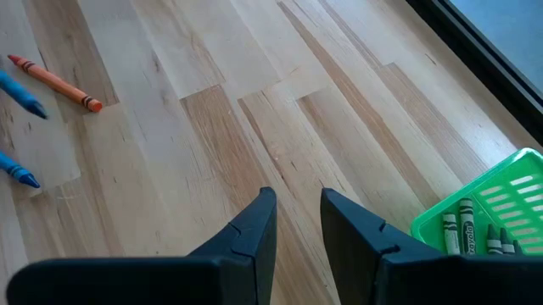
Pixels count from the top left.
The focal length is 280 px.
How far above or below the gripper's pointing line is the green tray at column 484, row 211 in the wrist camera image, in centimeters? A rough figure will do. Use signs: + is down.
7
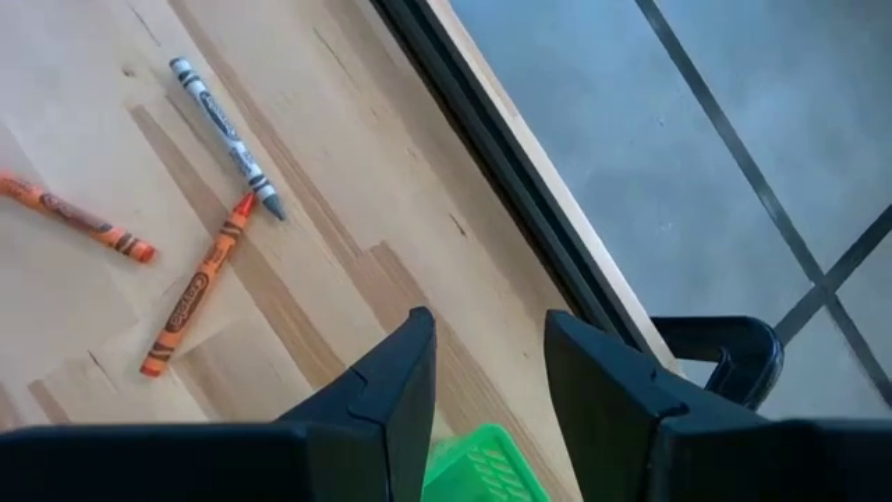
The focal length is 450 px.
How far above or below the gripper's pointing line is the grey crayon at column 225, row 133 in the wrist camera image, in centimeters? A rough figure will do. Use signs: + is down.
-3
